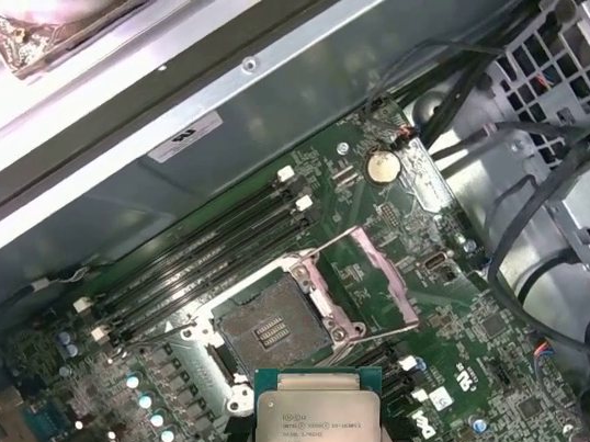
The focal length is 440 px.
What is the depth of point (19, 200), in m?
0.128
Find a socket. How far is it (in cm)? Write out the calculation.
Location: (269, 327)
Opposite edges: (235, 355), (312, 305)
Apparent span = sqrt((312 - 235)^2 + (355 - 305)^2) = 92 px
Physical span ≈ 5.9 cm
Distance from the camera = focal length * physical span / apparent span = 440 * 5.9 / 92 = 28.2 cm
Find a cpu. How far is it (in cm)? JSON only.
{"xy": [316, 440], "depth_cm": 14.5}
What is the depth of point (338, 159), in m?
0.276
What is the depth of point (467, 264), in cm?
27.7
